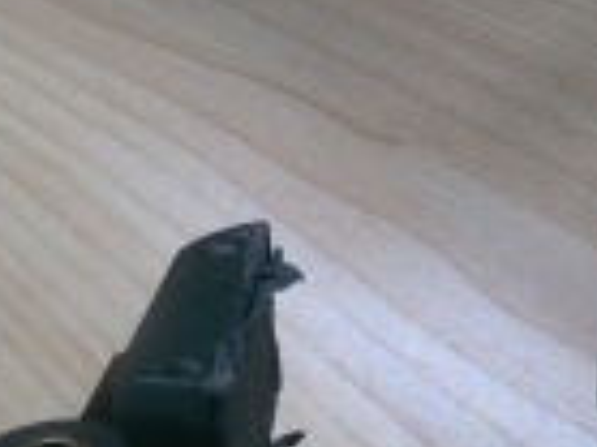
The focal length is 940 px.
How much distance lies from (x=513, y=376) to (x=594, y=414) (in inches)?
0.60

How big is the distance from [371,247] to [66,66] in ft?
0.316

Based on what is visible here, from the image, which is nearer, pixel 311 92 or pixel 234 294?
pixel 234 294

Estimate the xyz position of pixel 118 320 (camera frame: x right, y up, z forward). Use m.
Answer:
(-0.036, -0.019, 0.189)

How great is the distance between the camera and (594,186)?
0.566 feet

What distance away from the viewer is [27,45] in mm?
239

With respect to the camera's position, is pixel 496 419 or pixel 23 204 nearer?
pixel 496 419

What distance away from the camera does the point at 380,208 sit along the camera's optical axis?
184 mm

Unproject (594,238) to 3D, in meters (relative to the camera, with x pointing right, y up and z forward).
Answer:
(0.054, -0.003, 0.167)

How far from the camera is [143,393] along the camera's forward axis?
7.4 cm

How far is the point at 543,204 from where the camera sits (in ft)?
0.571

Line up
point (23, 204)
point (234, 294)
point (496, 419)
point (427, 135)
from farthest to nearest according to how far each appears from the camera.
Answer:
point (23, 204)
point (427, 135)
point (496, 419)
point (234, 294)

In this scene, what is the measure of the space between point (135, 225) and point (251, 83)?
0.041 metres

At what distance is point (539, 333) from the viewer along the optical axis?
6.36 inches

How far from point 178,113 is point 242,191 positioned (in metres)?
0.028

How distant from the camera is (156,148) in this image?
209 mm

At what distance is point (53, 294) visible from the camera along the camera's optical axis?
197 mm

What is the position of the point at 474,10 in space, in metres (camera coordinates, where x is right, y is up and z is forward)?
(0.039, 0.046, 0.203)

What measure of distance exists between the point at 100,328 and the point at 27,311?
0.018 m

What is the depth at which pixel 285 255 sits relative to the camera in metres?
0.182

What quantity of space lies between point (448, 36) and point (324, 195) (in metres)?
0.046

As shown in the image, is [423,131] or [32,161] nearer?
[423,131]

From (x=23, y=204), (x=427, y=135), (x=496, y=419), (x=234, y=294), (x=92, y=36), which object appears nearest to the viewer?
(x=234, y=294)
